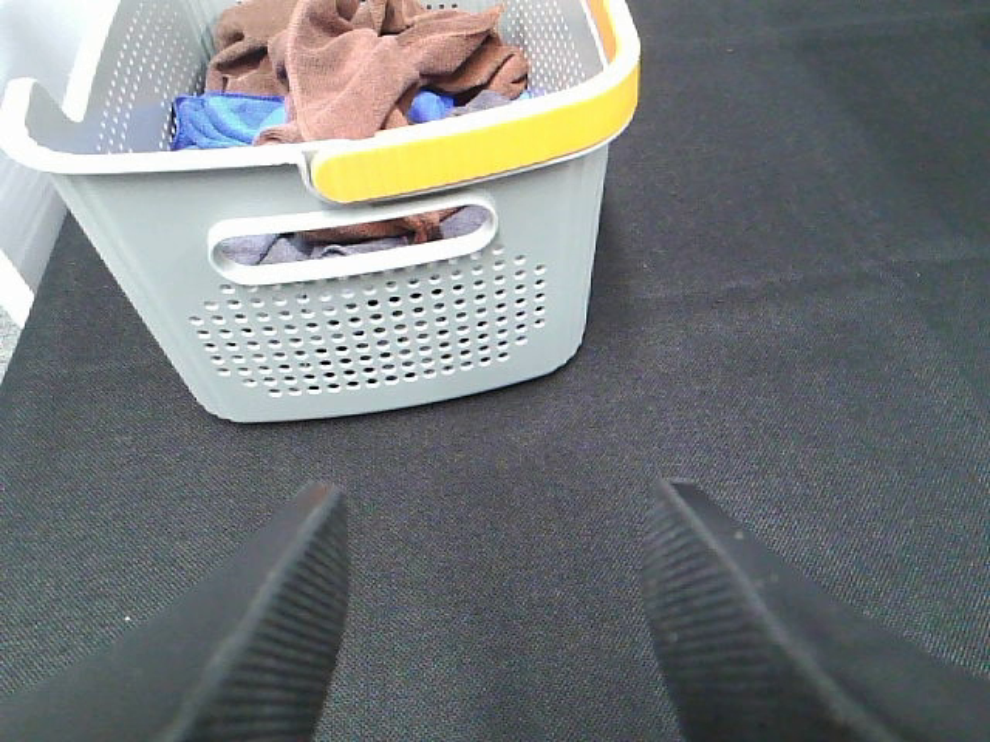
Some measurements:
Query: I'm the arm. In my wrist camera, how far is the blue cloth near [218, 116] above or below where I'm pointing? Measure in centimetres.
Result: Just 3cm up.
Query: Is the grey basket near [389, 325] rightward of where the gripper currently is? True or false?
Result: False.
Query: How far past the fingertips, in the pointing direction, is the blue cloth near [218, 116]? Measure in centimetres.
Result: 41cm forward.
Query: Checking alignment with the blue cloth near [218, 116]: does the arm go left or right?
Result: Confirmed: left.
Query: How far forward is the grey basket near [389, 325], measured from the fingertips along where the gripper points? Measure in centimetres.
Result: 25cm along the approach axis.
